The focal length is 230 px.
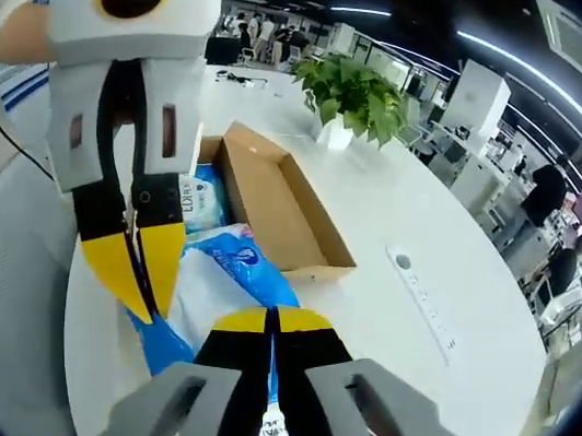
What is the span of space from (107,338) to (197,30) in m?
0.322

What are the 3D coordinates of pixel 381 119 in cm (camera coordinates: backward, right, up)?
(-55.8, 25.3, 26.5)

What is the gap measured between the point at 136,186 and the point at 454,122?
18.395 feet

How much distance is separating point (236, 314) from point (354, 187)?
1.770 ft

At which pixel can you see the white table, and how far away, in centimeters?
(403, 221), 54.3 centimeters

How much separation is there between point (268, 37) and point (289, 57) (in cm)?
74.9

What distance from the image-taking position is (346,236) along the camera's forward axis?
44.4cm

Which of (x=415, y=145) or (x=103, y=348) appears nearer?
(x=103, y=348)

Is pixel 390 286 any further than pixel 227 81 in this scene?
No

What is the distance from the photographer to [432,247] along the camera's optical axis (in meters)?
0.505

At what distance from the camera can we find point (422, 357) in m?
0.289

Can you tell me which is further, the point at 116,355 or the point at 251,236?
the point at 116,355

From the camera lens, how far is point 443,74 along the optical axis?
12.918 ft

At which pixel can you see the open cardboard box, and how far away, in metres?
(277, 210), 0.367 metres

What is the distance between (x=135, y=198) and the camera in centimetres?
8.2

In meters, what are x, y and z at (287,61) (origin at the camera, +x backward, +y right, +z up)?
(-4.588, -0.022, 3.717)

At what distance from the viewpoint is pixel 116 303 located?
0.225m

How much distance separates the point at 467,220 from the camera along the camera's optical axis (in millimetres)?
696

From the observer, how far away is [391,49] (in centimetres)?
450.1

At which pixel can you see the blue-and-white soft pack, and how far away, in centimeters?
(233,275), 13.2 centimeters
